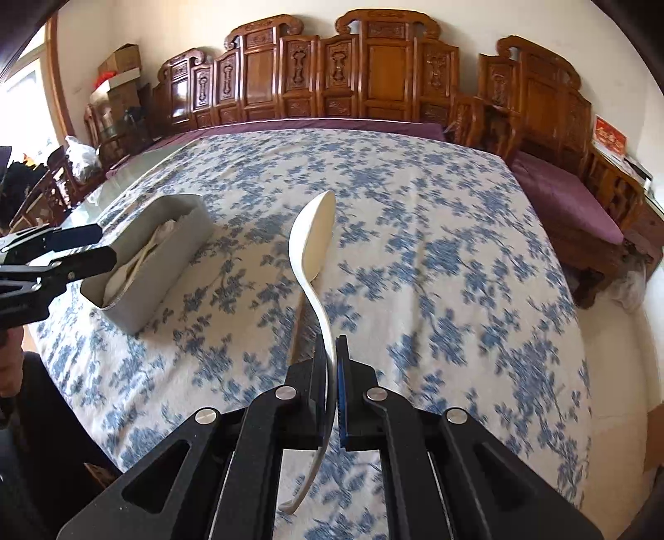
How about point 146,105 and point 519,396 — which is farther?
point 146,105

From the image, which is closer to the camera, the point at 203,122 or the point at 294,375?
the point at 294,375

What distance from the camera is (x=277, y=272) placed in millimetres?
282

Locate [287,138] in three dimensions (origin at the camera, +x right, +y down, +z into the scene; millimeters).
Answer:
(-111, -369, 589)

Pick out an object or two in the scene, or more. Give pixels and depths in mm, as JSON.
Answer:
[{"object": "tray", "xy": [165, 266], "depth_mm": 261}, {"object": "chopstick", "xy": [297, 327], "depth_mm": 235}, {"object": "white plastic spoon", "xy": [311, 236], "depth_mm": 132}]

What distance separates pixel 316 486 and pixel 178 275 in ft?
0.923

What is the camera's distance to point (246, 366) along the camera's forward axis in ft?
0.692

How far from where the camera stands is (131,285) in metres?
0.212

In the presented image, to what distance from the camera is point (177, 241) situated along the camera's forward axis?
0.896 feet

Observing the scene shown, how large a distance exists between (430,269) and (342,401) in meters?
0.227

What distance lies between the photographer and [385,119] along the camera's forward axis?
3.496 ft

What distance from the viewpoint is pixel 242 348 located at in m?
0.223

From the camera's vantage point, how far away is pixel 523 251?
286 mm

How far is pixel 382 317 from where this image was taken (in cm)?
23.7

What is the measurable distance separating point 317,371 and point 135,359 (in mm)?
247

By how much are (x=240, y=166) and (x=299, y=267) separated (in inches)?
18.65

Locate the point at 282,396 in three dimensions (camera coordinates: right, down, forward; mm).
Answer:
(-16, 38, 76)

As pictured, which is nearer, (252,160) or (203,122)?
(252,160)
